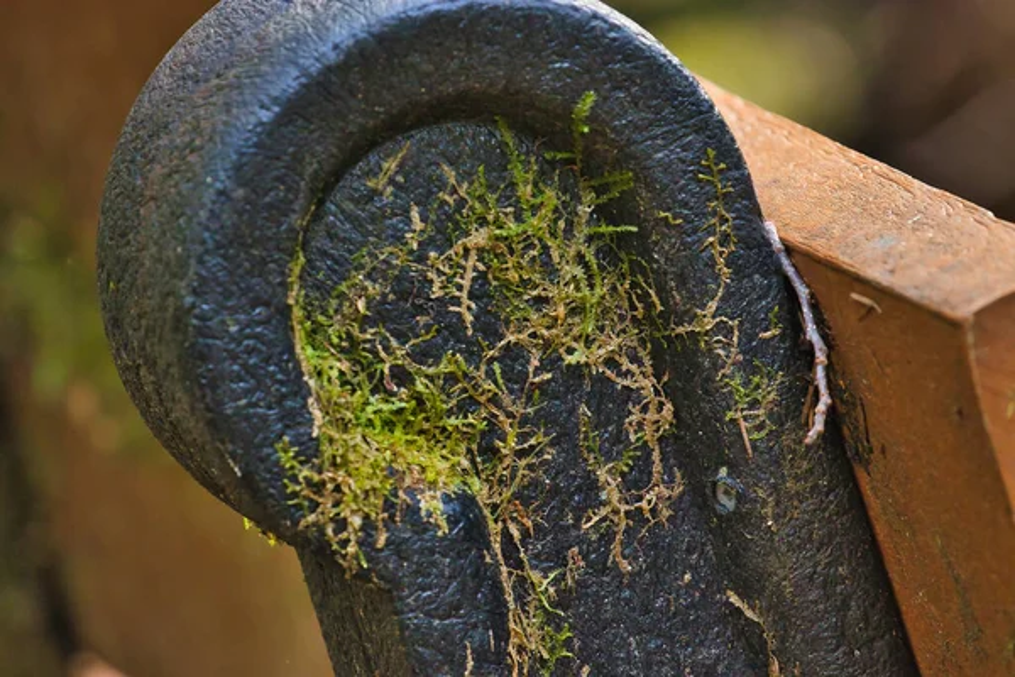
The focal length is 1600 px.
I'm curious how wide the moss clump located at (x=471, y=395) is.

4.3 cm.

